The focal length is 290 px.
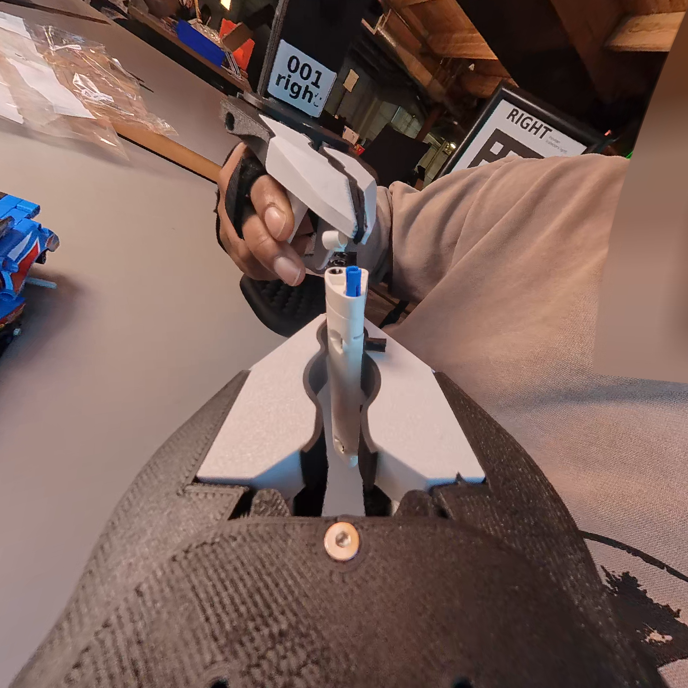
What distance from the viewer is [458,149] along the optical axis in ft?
2.186

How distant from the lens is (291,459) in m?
0.068

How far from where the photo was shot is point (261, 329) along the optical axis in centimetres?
32.9

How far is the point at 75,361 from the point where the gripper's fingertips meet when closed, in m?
0.191

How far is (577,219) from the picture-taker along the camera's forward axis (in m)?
0.246

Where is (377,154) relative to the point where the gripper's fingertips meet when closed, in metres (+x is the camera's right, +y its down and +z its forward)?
(0.148, -0.823, 1.121)

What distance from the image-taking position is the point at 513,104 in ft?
1.952

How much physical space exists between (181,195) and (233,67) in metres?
2.684

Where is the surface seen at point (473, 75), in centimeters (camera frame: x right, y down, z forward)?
(218.9, -452.1, 486.5)

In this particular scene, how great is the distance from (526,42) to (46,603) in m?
5.240

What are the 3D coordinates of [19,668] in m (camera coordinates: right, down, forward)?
(-0.123, 0.123, 0.109)

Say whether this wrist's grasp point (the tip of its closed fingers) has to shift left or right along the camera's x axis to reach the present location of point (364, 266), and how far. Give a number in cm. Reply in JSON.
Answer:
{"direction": "right", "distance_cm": 2.7}

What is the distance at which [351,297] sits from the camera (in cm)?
8.8

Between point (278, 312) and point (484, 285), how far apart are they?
22.0 centimetres

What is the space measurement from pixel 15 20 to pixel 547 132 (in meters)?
0.874

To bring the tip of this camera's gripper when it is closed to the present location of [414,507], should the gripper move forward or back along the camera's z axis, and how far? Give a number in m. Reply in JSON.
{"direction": "back", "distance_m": 0.094}

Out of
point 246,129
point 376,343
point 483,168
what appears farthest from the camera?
point 483,168

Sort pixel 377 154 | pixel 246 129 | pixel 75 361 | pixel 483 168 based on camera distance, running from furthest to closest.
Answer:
pixel 377 154
pixel 483 168
pixel 75 361
pixel 246 129

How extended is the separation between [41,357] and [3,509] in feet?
0.309

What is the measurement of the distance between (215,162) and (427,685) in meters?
0.690

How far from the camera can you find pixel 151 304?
268 millimetres

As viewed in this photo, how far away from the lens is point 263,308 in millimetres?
335

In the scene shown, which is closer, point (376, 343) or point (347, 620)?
point (347, 620)

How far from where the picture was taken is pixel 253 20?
6.968 feet

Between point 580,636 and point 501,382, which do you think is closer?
point 580,636

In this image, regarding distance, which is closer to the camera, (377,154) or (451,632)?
(451,632)

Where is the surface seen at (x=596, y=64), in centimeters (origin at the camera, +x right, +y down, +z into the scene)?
(285.7, -316.2, 326.7)
